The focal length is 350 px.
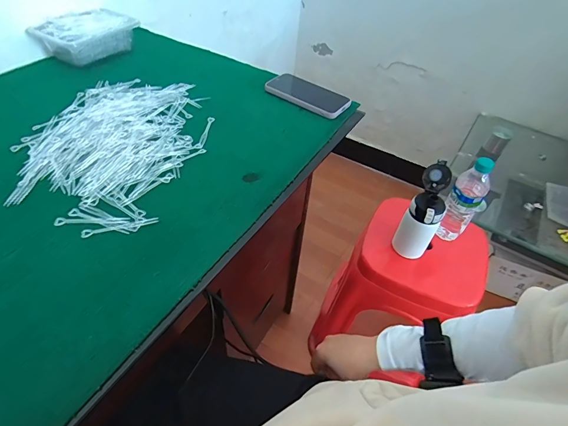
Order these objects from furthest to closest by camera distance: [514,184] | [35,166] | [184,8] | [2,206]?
[514,184]
[184,8]
[35,166]
[2,206]

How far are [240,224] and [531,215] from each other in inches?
37.15

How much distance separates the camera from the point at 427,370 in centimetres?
43.0

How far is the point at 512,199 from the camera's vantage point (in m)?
1.106

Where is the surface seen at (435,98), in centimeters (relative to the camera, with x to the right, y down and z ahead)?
(60.4, -45.6, 138.6)

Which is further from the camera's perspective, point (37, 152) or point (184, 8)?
point (184, 8)

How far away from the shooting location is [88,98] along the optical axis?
0.599 m

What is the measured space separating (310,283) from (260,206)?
0.820 meters

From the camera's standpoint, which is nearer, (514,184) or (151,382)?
(151,382)

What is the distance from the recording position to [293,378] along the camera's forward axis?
499mm

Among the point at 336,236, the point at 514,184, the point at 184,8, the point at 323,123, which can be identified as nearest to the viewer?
the point at 323,123

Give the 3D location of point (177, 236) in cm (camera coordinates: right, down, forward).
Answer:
(-13.0, 2.9, 42.4)

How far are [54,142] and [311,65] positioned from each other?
50.36 inches

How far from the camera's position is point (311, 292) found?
1.191 meters

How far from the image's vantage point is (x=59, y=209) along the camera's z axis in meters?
0.430

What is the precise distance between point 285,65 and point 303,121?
3.074ft

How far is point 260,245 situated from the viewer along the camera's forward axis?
85.2 cm

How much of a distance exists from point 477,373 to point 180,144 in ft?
1.644

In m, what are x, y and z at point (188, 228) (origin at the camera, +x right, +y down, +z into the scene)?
(-0.118, 0.019, 0.432)

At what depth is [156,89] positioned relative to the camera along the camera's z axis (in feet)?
2.081

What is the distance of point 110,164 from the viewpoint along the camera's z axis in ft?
1.596

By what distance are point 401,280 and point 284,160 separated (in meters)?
0.423

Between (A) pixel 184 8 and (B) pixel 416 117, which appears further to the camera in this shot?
(B) pixel 416 117
